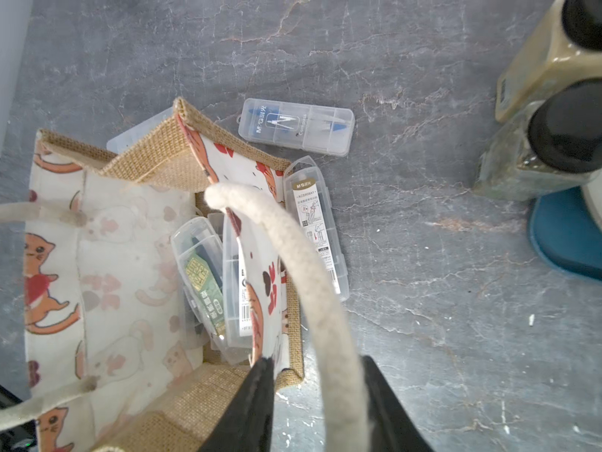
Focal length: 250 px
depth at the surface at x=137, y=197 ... 24.5 centimetres
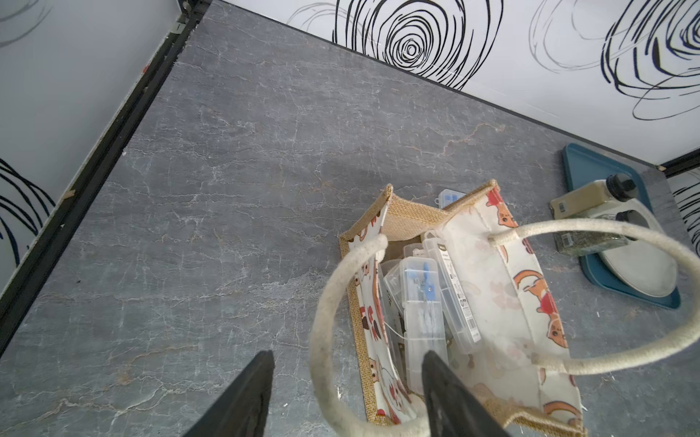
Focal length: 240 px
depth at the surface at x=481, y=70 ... 52.5 centimetres
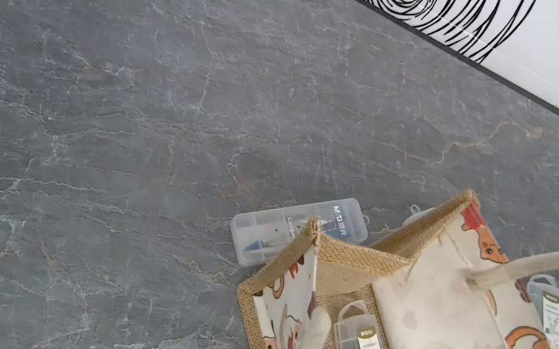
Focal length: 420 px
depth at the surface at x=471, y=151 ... 49.4 centimetres
